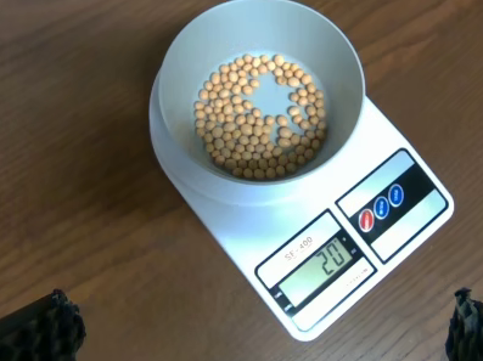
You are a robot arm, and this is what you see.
Where does the white scale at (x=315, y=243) sit, left or right, with respect to the gripper? Use a full sentence. The lateral correction needed for the white scale is to the right.
how far left or right do the fingers have to go to be in line with the bowl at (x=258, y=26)
Report lengths in meters. Use a full sentence. The off-center distance of the bowl from the gripper centerline is 0.006 meters to the left.
image from the wrist: is it up or down to get on the bowl
Use a full sentence. To aim directly at the bowl, the end effector must shift, in its own camera frame, up.
